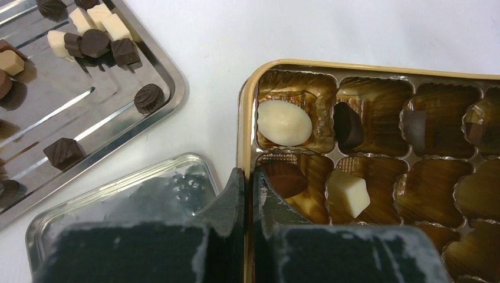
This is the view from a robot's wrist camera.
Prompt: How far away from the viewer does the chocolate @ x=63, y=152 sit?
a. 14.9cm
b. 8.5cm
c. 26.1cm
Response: c. 26.1cm

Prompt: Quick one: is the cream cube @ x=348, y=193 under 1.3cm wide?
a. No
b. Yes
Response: a. No

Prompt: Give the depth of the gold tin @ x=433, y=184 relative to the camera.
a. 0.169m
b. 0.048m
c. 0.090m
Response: a. 0.169m

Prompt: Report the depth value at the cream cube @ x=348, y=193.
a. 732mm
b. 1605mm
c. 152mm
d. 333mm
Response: c. 152mm

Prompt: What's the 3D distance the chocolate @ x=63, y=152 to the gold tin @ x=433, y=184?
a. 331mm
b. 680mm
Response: a. 331mm

